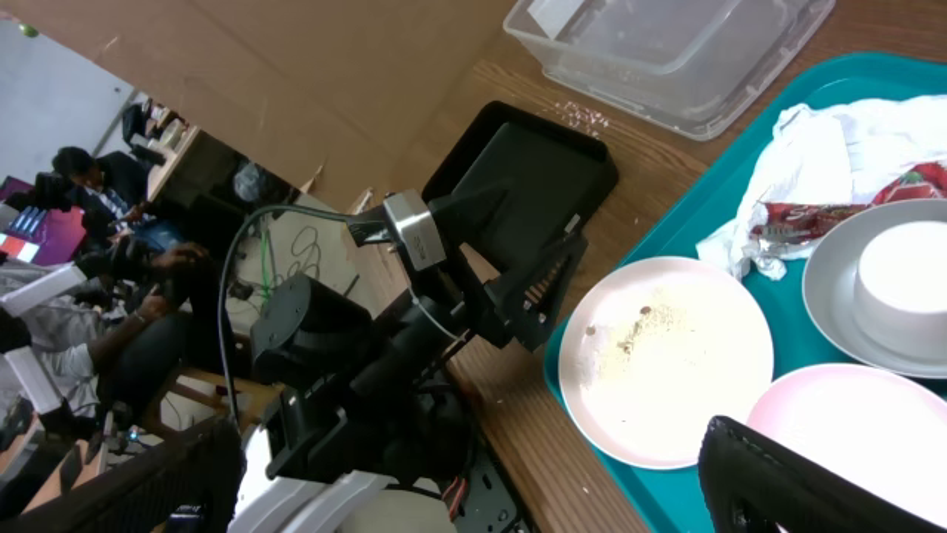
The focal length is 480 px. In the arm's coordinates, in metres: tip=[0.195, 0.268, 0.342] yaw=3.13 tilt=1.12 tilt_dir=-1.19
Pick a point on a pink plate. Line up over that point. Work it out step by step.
Pink plate: pixel (847, 413)
Going straight down, the gripper lands at: (782, 526)
Gap right in the image ≈ 0.060 m
Gap up in the image ≈ 0.066 m
Image right, in the arm's axes = (cos(yaw), sin(yaw)) = (cos(3.13), sin(3.13)) = (-1.000, 0.012)
Image up, in the arm's axes = (-sin(yaw), cos(yaw)) = (-0.012, -1.000)
Move = gap right × image right + gap up × image up = 0.060 × (-1.000, 0.012) + 0.066 × (-0.012, -1.000) = (-0.061, -0.065) m
Goal = tip + move = (0.195, 0.268) + (-0.061, -0.065) = (0.134, 0.203) m
Distance to move = √((-0.061)² + (-0.065)²) = 0.089 m
Lined up already (within 0.02 m)? 0.089 ≥ 0.02, so no
